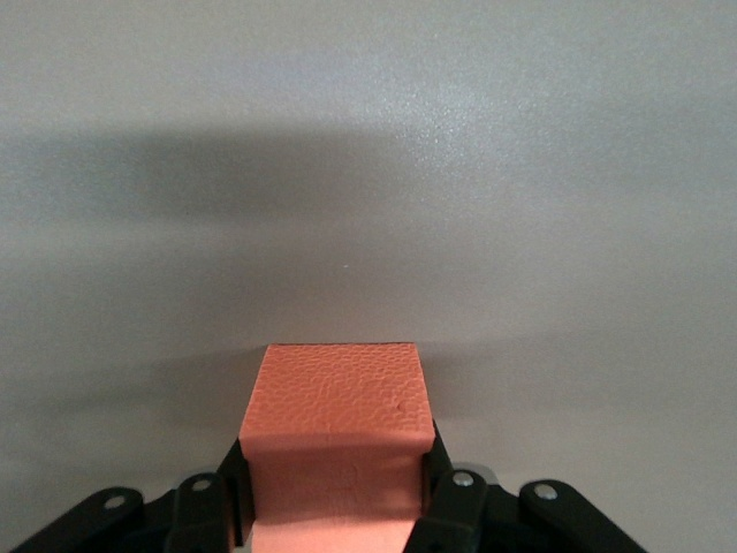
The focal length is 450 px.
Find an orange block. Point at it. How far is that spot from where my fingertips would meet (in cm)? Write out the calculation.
Where the fingertips would meet: pixel (342, 440), depth: about 16.4 cm
Orange block: pixel (336, 431), depth: about 13.1 cm
Forward = object depth - fingertip depth = 13.1 - 16.4 = -3.3 cm
Right of the fingertips: about 0.1 cm
Down from the fingertips: about -1.5 cm
Straight-line distance = sqrt(forward^2 + right^2 + down^2) = sqrt((-3.3)^2 + 0.1^2 + (-1.5)^2) = 3.6 cm
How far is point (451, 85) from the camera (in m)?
0.153
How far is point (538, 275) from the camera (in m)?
0.174
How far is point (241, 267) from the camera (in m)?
0.167
